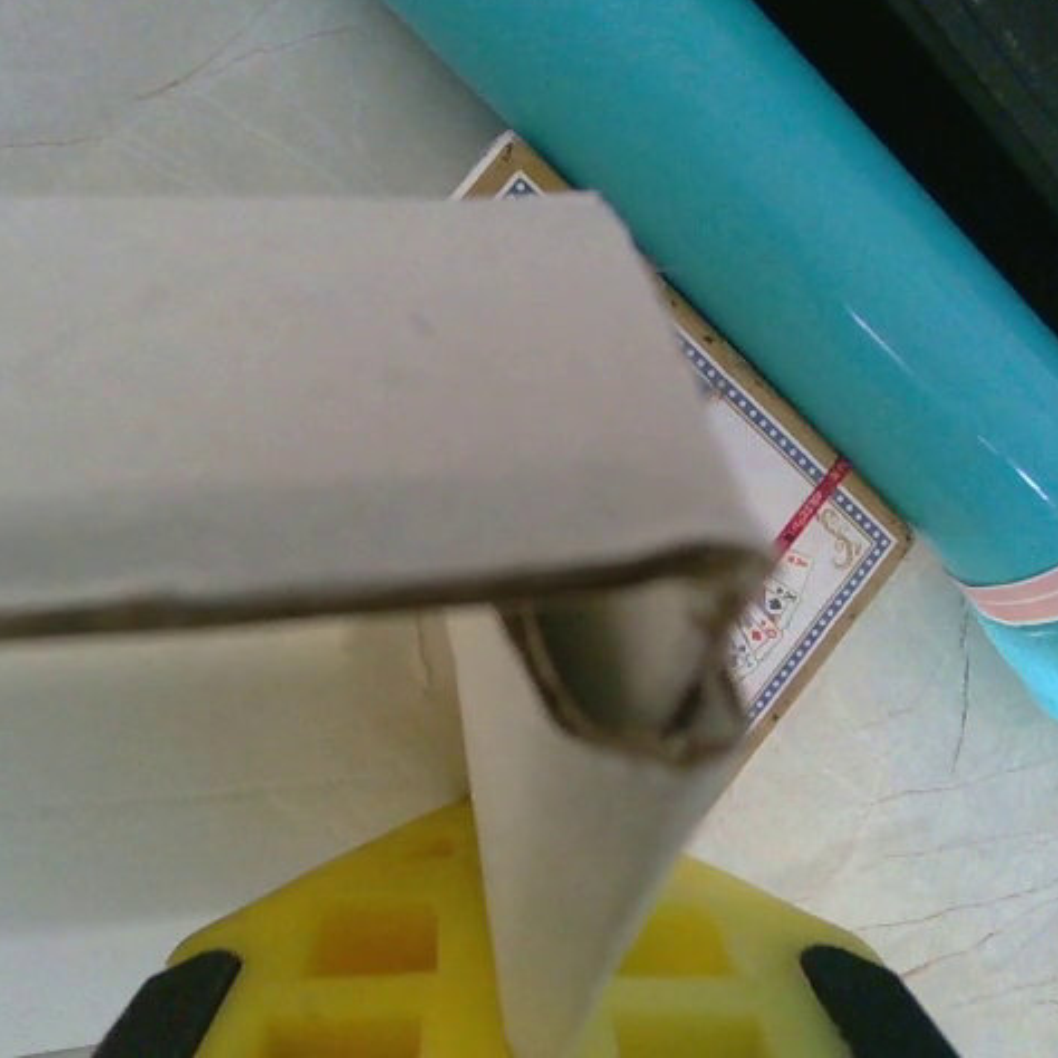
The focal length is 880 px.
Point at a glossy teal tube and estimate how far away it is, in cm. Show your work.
Location: (664, 97)
Edge pixels: (700, 304), (871, 135)
Size in pixels = sqrt((871 - 700)^2 + (304 - 135)^2) = 240 px
Physical size: about 3.1 cm
Depth = focal length * physical size / size in pixels = 880 * 3.1 / 240 = 11.4 cm
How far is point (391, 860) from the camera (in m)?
0.078
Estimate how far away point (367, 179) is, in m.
0.130
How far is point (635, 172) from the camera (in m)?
0.114
